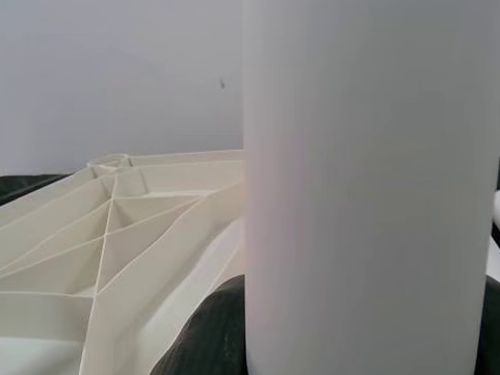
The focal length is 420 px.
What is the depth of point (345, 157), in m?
0.05
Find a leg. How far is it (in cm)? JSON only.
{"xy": [379, 208], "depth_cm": 5.4}
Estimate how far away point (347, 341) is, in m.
0.06
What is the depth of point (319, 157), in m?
0.06
